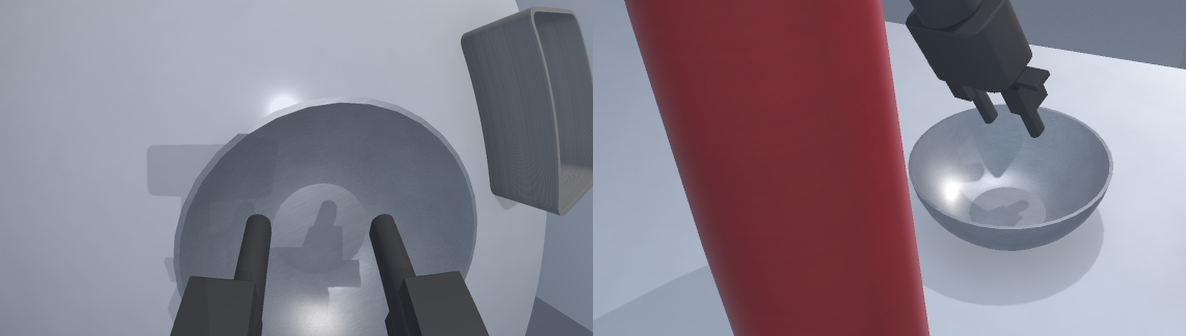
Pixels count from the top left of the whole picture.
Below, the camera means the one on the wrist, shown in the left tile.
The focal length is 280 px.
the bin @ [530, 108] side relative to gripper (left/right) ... right
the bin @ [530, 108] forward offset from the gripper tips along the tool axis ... 0.063 m
